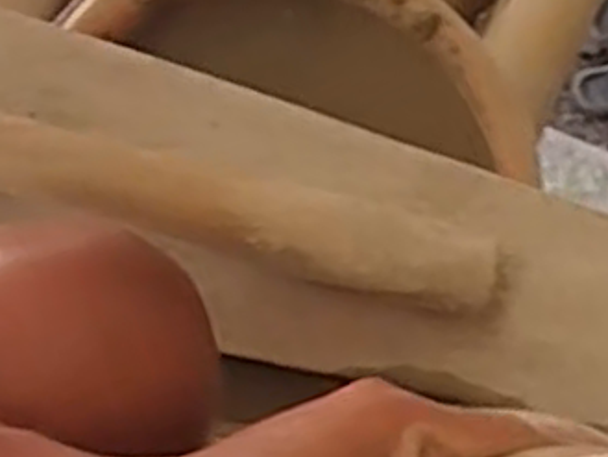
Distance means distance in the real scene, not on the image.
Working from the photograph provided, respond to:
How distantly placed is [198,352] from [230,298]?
0.143 meters

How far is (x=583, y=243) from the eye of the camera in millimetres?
572

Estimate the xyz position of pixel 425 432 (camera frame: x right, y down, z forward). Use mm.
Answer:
(33, 55, 333)

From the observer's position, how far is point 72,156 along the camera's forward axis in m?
0.496

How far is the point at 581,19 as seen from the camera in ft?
2.531

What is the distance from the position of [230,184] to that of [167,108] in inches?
3.06

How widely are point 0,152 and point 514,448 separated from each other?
0.828 ft

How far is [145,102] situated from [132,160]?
6.8cm

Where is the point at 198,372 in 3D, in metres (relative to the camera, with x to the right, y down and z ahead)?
(-0.034, 0.047, 0.401)

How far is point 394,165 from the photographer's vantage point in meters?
0.577

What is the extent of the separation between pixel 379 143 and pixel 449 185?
3.9 cm

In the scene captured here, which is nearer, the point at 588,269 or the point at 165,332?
the point at 165,332

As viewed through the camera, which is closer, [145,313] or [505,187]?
[145,313]

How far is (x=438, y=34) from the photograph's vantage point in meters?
0.598

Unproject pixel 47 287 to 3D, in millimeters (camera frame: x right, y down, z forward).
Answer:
(-80, 18, 378)

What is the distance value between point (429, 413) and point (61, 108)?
0.933ft

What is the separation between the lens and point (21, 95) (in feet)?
1.801

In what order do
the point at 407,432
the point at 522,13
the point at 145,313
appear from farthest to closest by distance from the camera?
the point at 522,13
the point at 145,313
the point at 407,432

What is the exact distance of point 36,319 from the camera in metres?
0.378

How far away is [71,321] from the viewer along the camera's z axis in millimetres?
379

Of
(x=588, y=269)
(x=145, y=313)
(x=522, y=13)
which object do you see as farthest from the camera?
(x=522, y=13)

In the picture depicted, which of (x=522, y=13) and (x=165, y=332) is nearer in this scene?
(x=165, y=332)

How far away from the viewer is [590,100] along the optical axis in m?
2.754
